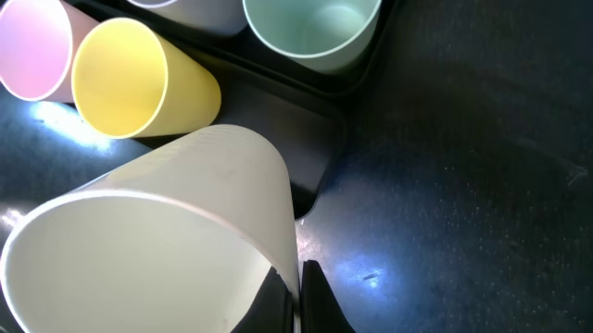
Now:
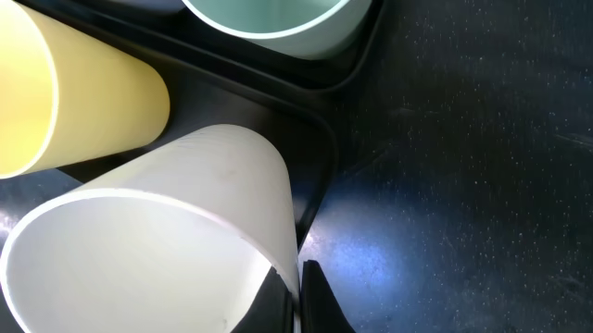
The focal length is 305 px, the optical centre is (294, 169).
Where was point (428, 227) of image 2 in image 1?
[410, 200]
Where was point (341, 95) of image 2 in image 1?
[349, 100]
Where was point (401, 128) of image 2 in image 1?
[392, 126]
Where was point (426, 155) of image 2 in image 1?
[410, 147]
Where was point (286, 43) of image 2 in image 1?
[314, 62]
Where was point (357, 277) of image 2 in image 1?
[355, 239]
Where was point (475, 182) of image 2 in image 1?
[445, 168]
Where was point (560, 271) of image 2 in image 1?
[505, 236]
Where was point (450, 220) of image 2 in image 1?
[426, 196]
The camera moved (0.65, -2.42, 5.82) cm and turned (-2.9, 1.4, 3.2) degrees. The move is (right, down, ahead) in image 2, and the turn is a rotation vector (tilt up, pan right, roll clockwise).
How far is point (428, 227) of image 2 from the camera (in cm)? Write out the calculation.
In image 1: (410, 200)
Lens distortion: small
Corrected for the turn = (410, 200) rotated by (2.9, -1.4, -3.2) degrees = (402, 178)
Parallax in y = 178 - 227 = -49 px
Pixels from centre = 178 - 169 = 9 px
Depth = (focal length · move down - pixels from centre · move ahead) / parallax = (305 · (-2.42) - 9 · 5.82) / (-49) = (-738.1 - 52.38) / (-49) = -790.48 / (-49) = 16.1 cm
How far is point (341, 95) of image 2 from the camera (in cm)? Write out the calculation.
In image 1: (349, 100)
Lens distortion: small
Corrected for the turn = (349, 100) rotated by (2.9, -1.4, -3.2) degrees = (338, 81)
Parallax in y = 81 - 95 = -14 px
Pixels from centre = 81 - 169 = -88 px
Depth = (focal length · move down - pixels from centre · move ahead) / parallax = (305 · (-2.42) - (-88) · 5.82) / (-14) = (-738.1 - (-512.16)) / (-14) = -225.94 / (-14) = 16.1 cm
